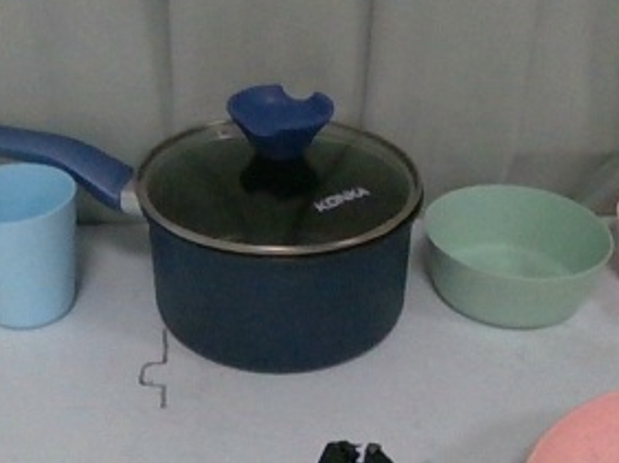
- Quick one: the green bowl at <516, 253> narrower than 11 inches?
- Yes
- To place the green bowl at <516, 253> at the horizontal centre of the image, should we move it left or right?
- Left
